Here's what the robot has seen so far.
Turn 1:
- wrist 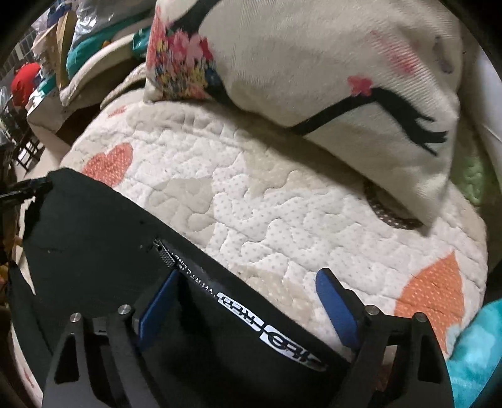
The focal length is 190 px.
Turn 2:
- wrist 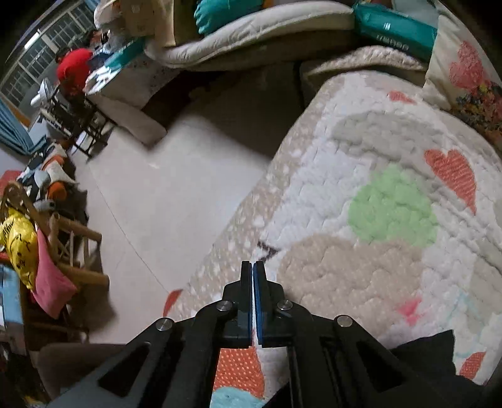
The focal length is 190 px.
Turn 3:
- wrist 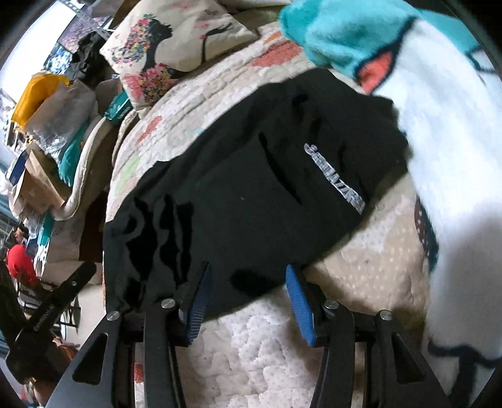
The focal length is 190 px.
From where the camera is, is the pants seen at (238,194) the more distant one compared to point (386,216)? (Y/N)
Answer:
Y
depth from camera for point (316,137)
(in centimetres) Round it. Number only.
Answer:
13
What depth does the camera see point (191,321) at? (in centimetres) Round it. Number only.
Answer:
7
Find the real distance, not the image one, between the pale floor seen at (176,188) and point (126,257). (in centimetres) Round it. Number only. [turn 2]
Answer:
36
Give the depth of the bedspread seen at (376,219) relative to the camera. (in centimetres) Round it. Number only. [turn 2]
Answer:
14
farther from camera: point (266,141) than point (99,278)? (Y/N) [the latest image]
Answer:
N
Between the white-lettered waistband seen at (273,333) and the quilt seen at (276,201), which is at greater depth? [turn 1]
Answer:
quilt
